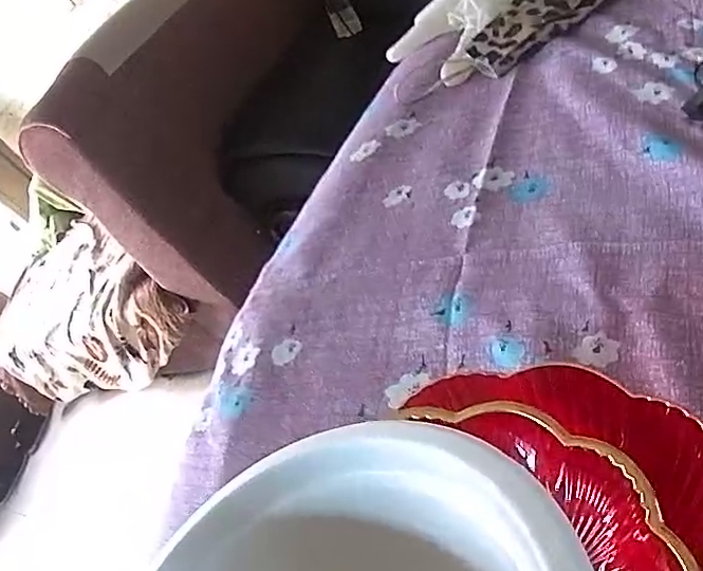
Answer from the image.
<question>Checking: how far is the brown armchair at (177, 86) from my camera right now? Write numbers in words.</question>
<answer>One hundred thirty-five centimetres</answer>
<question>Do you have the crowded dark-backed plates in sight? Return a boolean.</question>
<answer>False</answer>
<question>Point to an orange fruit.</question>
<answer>No orange fruit in this image</answer>
